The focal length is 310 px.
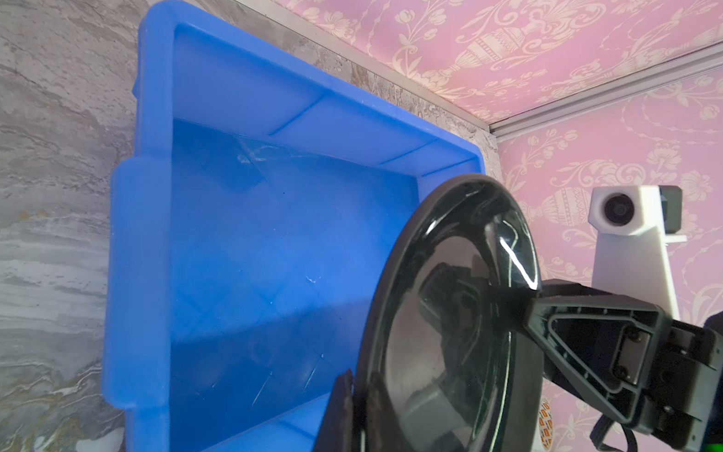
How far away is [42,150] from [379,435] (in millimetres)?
229

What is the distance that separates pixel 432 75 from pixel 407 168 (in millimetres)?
211

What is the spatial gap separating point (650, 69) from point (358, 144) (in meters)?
0.634

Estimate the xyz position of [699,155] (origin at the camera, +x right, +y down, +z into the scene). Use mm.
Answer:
(606, -118, 551)

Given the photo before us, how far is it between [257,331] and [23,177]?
6.46 inches

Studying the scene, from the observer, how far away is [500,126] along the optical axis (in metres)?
0.753

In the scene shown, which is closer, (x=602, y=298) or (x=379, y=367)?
(x=379, y=367)

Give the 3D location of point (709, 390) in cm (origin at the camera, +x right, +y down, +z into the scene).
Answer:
(18.7, 8.2, 17.0)

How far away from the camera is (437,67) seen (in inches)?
19.45

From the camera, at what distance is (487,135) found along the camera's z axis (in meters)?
0.691

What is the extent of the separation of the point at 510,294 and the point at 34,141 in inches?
11.19

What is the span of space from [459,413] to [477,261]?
0.223ft

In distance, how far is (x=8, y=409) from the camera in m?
0.157

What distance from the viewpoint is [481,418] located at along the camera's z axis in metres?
0.164

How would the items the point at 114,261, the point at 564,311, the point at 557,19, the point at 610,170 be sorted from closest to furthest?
1. the point at 114,261
2. the point at 564,311
3. the point at 557,19
4. the point at 610,170

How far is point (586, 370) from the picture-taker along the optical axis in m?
0.182

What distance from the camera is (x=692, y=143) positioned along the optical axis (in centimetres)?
55.6

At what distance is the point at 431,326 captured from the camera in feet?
0.458

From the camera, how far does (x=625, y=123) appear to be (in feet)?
2.024

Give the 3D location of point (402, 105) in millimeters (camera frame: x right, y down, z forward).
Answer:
(60, -168, 455)

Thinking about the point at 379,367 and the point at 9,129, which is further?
the point at 9,129

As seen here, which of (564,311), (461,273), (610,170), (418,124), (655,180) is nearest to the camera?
(461,273)
